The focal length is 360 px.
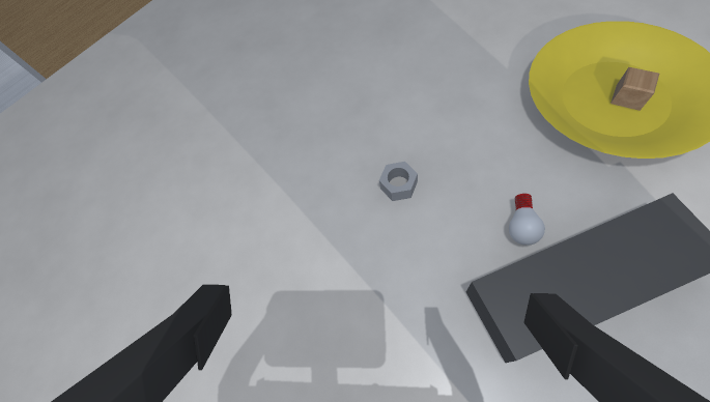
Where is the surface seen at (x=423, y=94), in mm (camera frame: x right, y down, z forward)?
(77, -118, 405)

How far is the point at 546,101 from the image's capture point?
0.359 metres

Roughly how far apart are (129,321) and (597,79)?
52.4 centimetres

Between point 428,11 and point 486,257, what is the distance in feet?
1.077

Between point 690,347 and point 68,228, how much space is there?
0.584 m

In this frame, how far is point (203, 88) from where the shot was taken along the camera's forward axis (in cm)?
46.4

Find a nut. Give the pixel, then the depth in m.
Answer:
(398, 172), 0.355 m

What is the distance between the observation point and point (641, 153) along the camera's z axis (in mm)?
312

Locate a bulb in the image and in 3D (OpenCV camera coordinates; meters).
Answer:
(526, 222), at (0.140, 0.018, 0.293)

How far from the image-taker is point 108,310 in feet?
1.123

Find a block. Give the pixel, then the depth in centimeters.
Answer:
[600, 271], 26.0 centimeters

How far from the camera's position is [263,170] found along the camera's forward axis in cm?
39.1

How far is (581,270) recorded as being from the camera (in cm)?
26.2

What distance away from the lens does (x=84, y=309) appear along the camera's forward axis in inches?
13.65

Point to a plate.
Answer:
[593,77]

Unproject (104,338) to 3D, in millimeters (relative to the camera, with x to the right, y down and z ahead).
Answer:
(-235, 129, 330)

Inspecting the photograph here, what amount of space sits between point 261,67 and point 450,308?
0.368 m

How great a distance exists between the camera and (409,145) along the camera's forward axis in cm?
37.7
